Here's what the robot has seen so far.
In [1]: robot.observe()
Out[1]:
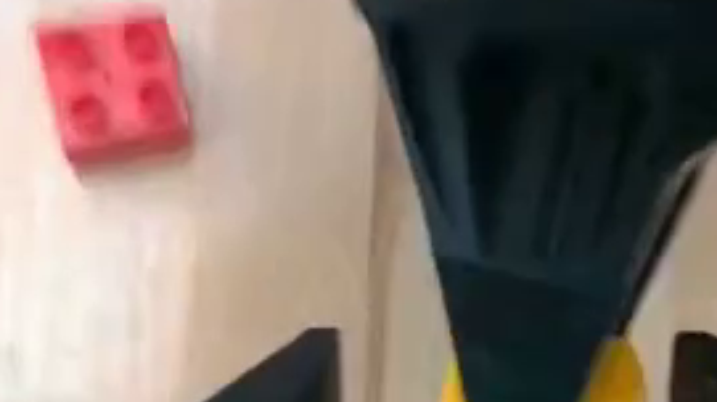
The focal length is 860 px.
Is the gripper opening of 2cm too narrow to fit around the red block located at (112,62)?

Yes.

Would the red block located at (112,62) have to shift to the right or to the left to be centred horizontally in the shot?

Right.

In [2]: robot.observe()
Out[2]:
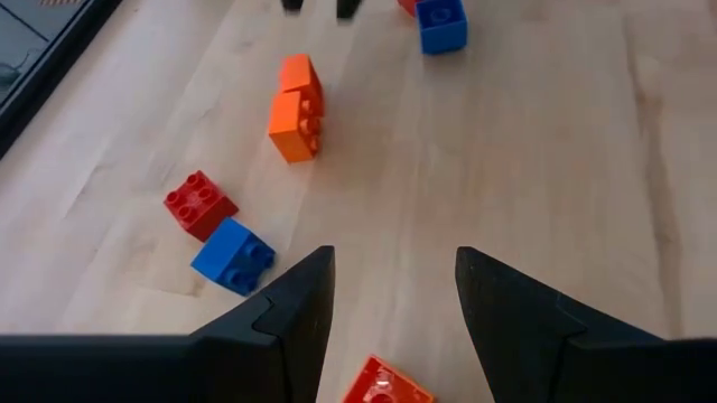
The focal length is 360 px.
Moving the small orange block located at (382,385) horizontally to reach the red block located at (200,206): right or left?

Left.

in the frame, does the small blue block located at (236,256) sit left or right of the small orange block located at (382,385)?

Left.

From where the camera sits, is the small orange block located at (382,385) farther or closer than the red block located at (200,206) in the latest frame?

Closer.

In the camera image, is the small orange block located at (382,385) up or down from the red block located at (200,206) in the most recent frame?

Down.

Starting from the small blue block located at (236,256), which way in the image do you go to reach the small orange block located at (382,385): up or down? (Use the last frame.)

Down.

